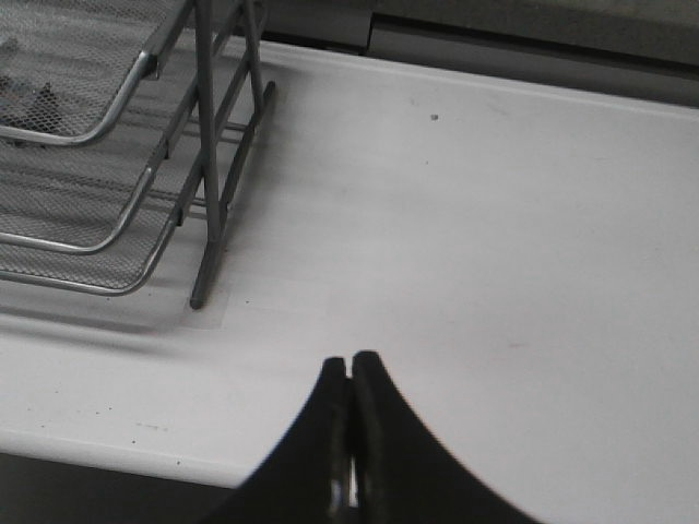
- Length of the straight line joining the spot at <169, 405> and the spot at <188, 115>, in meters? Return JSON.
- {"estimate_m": 0.190}
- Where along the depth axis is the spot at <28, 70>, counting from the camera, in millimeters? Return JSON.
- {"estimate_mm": 306}
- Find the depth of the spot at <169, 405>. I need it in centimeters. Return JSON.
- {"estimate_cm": 35.6}
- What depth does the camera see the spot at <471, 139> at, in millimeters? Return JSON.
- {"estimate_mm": 560}
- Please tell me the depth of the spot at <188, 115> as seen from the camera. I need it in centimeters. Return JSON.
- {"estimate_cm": 34.1}
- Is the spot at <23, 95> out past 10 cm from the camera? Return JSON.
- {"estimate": true}
